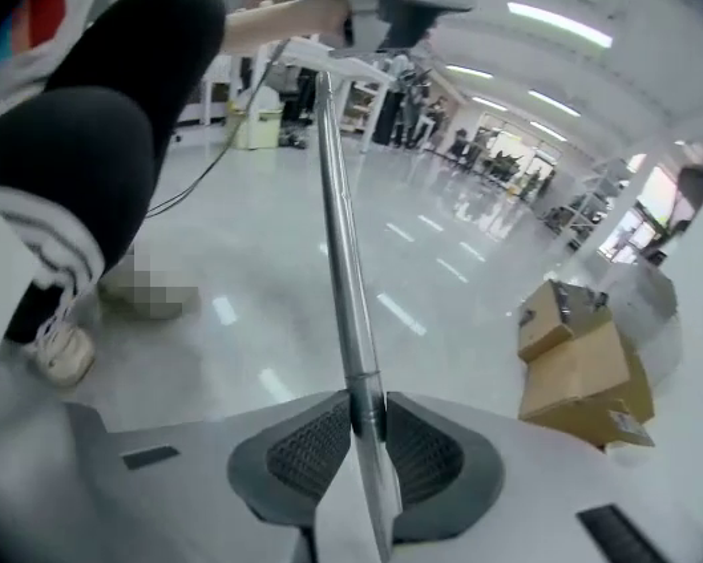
Q1. How far off is the surface at (x=452, y=298) from whoever took this picture? Reply in plain English.
A1. Estimated at 511 millimeters.

Q2. How far off is the surface at (x=444, y=395) from whoever took this picture? Reply in plain English.
A2. Estimated at 311 millimeters.

Q3. How far off is the surface at (x=529, y=414) from whoever took this picture? Reply in plain English.
A3. Estimated at 259 millimeters.

Q4. How far off is the surface at (x=278, y=252) from whoever took this picture? Reply in plain English.
A4. Estimated at 504 millimeters.

Q5. How far off is the surface at (x=211, y=360) from whoever took this picture? Reply in plain English.
A5. Estimated at 288 millimeters.

Q6. How far off is the surface at (x=390, y=308) from whoever took this picture? Reply in plain English.
A6. Estimated at 440 millimeters.

